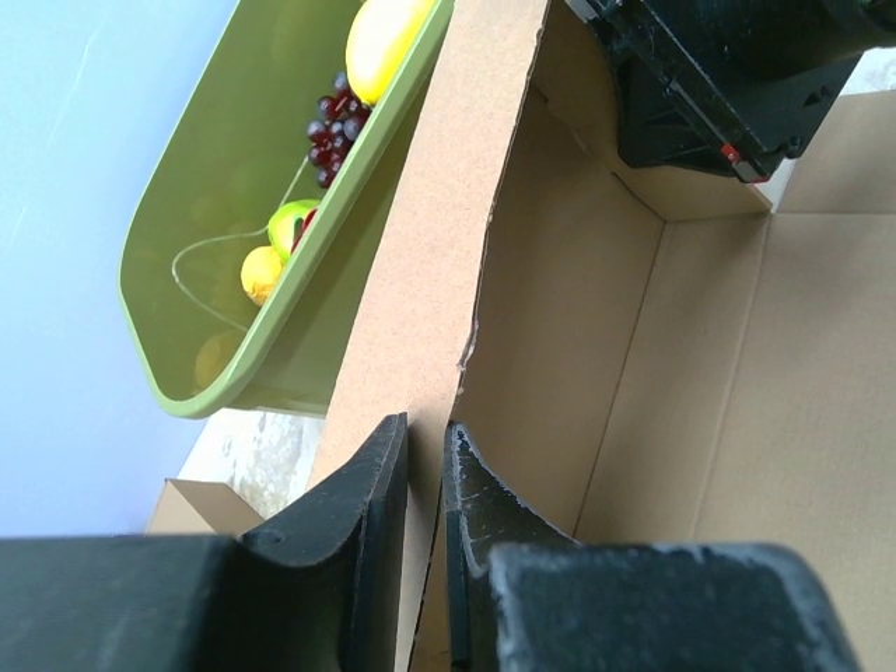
which is closer to the gripper's fingertips, the green apple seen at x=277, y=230 or the box seen at x=191, y=507? give the object's name.
Answer: green apple
So in this frame, is the yellow mango-shaped fruit seen at x=387, y=24 off to the left or the right of the gripper?
Answer: left
Say whether the box seen at x=191, y=507 appears up or down from the yellow mango-shaped fruit seen at x=387, y=24 in the image.
Answer: down
